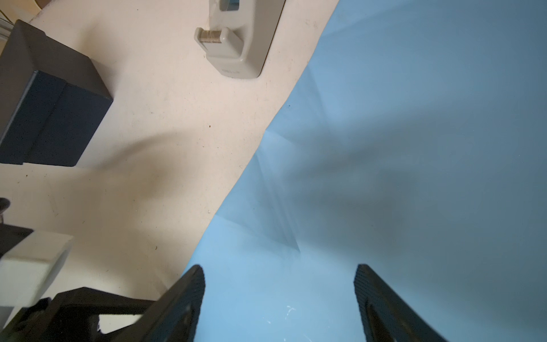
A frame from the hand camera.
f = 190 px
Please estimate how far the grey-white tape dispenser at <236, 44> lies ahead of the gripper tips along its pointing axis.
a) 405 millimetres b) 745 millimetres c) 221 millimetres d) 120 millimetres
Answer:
d) 120 millimetres
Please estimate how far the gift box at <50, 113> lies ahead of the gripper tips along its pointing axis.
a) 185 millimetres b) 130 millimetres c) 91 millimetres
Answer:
a) 185 millimetres
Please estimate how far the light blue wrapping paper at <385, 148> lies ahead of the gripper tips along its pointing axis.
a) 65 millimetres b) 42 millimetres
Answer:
a) 65 millimetres
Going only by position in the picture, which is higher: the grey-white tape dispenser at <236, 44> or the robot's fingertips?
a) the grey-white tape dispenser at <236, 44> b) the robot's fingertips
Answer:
a) the grey-white tape dispenser at <236, 44>
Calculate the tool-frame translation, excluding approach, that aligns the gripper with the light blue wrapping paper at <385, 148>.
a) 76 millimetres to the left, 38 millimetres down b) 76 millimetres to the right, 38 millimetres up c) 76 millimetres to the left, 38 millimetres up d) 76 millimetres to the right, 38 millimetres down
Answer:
b) 76 millimetres to the right, 38 millimetres up
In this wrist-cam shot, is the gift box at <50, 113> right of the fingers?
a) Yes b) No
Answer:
b) No
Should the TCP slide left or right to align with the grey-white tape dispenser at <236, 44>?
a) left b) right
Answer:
a) left
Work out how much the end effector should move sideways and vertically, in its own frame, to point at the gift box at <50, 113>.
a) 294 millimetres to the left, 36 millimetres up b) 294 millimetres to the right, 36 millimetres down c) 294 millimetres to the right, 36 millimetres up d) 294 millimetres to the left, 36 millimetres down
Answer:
a) 294 millimetres to the left, 36 millimetres up
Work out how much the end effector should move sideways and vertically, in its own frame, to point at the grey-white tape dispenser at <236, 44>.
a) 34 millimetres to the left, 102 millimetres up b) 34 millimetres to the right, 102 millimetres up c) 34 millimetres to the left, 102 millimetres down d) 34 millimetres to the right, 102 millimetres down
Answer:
a) 34 millimetres to the left, 102 millimetres up
